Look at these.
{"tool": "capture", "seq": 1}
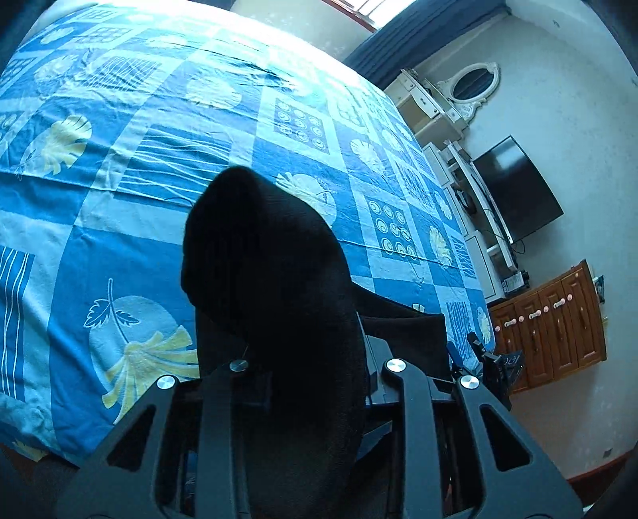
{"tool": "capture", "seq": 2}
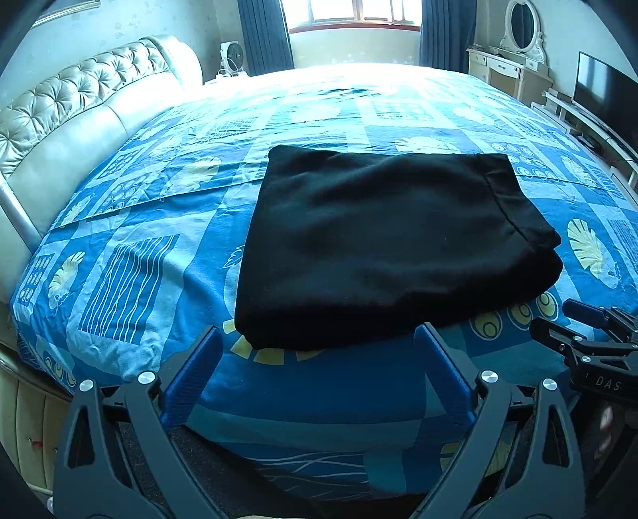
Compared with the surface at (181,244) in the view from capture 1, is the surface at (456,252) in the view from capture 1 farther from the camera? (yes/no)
Yes.
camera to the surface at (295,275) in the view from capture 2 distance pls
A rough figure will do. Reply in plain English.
Maybe 7in.
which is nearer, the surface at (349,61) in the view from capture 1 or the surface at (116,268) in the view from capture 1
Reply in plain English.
Closer: the surface at (116,268) in the view from capture 1
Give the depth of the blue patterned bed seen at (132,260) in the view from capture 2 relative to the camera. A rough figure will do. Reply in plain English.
Estimated at 10in.
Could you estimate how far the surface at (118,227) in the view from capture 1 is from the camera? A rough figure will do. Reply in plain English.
Close to 8in.
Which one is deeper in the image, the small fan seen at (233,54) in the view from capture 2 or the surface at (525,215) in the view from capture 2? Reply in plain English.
the small fan seen at (233,54) in the view from capture 2
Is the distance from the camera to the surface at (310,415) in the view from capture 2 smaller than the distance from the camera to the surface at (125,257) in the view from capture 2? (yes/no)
Yes.
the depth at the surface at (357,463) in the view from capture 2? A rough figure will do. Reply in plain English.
It's roughly 5in from the lens.
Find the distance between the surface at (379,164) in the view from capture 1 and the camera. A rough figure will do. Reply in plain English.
It's roughly 26in from the lens.
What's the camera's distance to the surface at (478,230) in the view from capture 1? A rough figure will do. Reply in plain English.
It's about 64in away.
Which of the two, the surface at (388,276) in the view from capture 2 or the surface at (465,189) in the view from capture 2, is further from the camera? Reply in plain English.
That's the surface at (465,189) in the view from capture 2.
